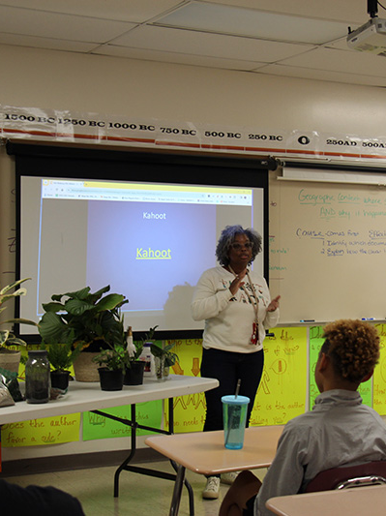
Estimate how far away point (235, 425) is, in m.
2.574
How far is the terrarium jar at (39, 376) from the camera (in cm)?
296.3
